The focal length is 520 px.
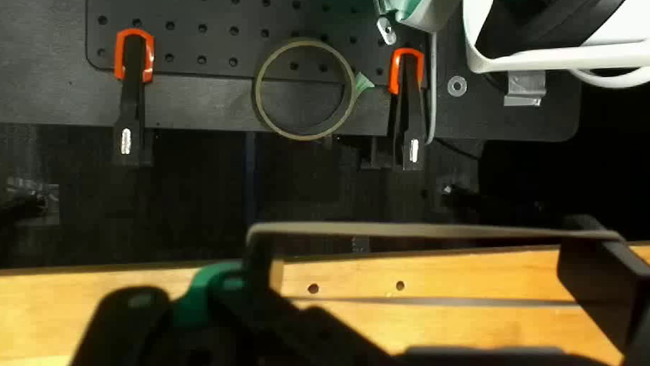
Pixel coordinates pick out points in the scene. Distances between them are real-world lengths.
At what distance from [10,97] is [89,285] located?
175 millimetres

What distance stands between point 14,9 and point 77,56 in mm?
61

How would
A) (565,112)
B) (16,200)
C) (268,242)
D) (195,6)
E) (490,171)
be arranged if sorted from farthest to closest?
(490,171)
(16,200)
(565,112)
(195,6)
(268,242)

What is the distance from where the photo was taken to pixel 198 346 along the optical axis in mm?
113

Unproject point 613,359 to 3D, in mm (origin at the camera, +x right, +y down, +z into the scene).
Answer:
(298, 182, 551)

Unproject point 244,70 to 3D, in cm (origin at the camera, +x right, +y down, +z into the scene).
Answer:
(-7.3, -10.2, 47.0)

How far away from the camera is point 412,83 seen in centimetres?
46.7

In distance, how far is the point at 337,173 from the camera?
1467mm

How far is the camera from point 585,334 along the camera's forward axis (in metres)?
0.538

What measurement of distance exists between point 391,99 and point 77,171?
3.573 ft

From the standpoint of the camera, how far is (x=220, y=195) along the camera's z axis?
140.8 cm

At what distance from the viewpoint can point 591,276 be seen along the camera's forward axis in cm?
14.4

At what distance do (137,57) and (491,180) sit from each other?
1.191 metres

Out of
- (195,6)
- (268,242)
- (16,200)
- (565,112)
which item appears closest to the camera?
(268,242)

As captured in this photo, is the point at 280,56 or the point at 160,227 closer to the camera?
the point at 280,56

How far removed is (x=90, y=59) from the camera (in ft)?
1.483

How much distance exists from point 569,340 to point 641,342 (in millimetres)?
502

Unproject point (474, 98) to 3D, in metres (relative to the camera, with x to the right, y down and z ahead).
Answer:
(0.144, -0.083, 0.504)

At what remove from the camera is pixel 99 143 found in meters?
1.332

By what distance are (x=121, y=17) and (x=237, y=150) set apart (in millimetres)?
956

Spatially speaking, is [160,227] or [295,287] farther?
[160,227]

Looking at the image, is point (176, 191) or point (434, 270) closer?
point (434, 270)

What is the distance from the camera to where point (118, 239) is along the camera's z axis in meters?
1.371
